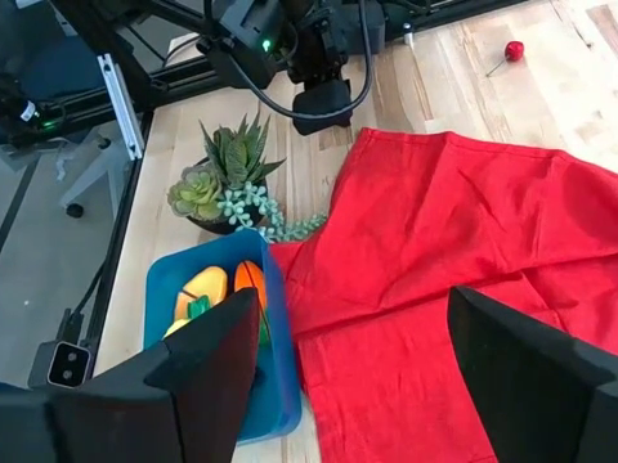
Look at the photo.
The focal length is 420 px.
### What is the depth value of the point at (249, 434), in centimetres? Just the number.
37.6

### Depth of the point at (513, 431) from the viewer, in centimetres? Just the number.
7.6

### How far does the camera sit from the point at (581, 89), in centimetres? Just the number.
45.6

